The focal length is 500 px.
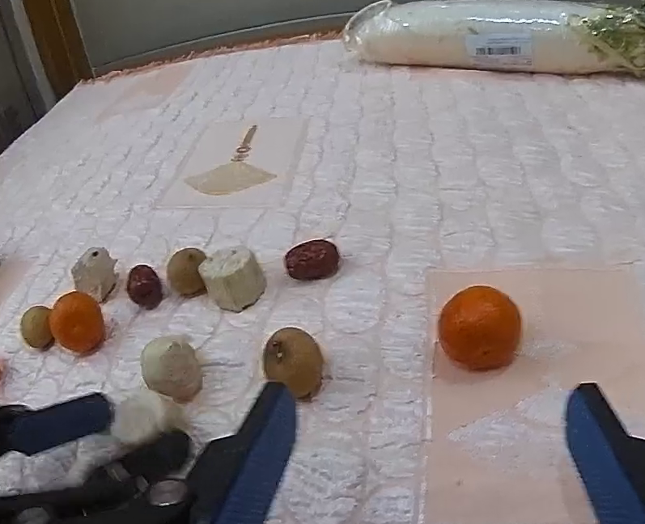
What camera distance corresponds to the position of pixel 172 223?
33.5 cm

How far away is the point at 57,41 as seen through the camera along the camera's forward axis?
2.529 ft

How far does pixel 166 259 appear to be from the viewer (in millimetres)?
306

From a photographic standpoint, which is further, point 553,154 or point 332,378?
point 553,154

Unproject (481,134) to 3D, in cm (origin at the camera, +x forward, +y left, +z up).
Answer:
(34.2, -11.3, 9.4)

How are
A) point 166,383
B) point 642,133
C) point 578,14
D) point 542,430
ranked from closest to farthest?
point 542,430 → point 166,383 → point 642,133 → point 578,14

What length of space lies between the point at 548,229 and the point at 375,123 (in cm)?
18.3

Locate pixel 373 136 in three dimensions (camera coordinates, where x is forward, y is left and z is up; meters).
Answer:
(0.369, -0.037, 0.095)

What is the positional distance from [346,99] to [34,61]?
67.2 cm

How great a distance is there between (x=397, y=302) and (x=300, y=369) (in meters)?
0.064

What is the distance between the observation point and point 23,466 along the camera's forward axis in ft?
0.672

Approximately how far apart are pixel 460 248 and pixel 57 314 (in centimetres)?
22.3

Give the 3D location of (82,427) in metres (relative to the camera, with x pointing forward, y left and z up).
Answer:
(0.194, 0.109, -0.071)

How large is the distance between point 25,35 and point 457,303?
35.23 inches

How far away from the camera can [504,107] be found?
36.8 cm

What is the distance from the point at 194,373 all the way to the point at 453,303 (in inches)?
4.60

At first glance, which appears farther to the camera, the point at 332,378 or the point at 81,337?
the point at 81,337

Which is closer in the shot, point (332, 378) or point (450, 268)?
point (332, 378)

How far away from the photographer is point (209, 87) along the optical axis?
53.6cm

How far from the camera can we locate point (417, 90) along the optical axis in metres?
0.417

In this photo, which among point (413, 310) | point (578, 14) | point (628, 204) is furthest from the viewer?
point (578, 14)

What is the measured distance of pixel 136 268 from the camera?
0.278 meters

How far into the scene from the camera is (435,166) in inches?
12.72
